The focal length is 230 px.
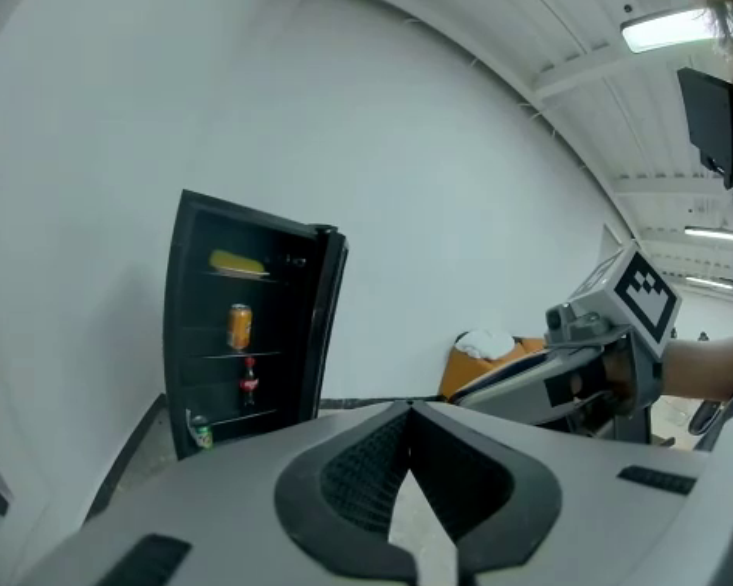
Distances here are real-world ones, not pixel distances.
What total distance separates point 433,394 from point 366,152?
1767mm

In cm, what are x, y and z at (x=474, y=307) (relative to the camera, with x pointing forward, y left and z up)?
(163.9, -81.3, -11.7)

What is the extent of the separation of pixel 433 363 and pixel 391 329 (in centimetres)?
46.3

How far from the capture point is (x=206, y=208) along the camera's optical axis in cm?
45.1

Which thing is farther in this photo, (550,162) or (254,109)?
(550,162)

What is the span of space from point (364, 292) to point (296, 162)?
0.818m

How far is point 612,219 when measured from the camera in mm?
2068

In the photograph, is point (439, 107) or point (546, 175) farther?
point (546, 175)

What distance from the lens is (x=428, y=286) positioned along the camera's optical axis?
4.895ft

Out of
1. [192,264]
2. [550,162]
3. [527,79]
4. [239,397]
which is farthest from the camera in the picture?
[550,162]

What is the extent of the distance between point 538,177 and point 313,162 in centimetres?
186.2

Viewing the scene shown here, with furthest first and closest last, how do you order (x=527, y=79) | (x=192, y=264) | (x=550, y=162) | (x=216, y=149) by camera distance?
(x=550, y=162), (x=527, y=79), (x=216, y=149), (x=192, y=264)

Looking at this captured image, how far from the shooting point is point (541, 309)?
1903 mm

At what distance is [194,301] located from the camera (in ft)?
2.374

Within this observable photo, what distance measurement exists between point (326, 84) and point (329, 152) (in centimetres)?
42.8

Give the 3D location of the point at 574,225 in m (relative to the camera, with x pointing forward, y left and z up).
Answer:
(1.836, -2.175, 0.717)

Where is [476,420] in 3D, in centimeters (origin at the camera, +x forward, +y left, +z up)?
(8.3, -4.4, -5.4)

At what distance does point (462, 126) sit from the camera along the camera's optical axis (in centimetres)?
131.7

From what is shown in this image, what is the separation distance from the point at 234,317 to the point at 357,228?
857 millimetres

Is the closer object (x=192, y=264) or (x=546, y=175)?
(x=192, y=264)

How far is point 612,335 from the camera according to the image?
0.353 feet

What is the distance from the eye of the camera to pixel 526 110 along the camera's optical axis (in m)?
1.414

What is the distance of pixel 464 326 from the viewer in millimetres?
1647
